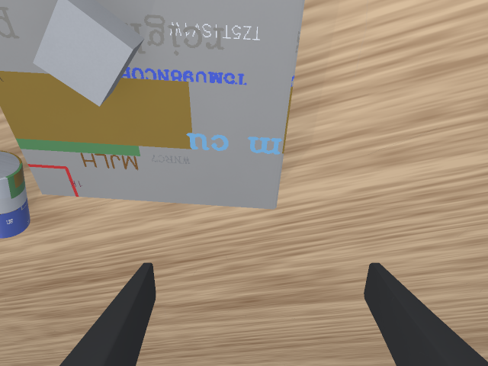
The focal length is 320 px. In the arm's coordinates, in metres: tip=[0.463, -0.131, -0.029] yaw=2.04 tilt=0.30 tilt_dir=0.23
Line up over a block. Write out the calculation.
Block: pixel (87, 48)
Where the gripper would land: (263, 175)
Error right in the picture ~ -0.068 m
Error up in the picture ~ 0.065 m
Picture right, in the arm's axes = (cos(yaw), sin(yaw)) = (cos(2.04), sin(2.04)) = (-0.452, 0.892)
Picture up, in the arm's axes = (-sin(yaw), cos(yaw)) = (-0.892, -0.452)
Move = error right * picture right + error up * picture up = -0.068 * (-0.452, 0.892) + 0.065 * (-0.892, -0.452) = (-0.027, -0.090) m
Target = tip + move = (0.463, -0.131) + (-0.027, -0.090) = (0.436, -0.221) m
Length of the move = sqrt((-0.027)**2 + (-0.090)**2) = 0.094 m
Lined up before the move (within 0.02 m)? 0.094 >= 0.02, so no
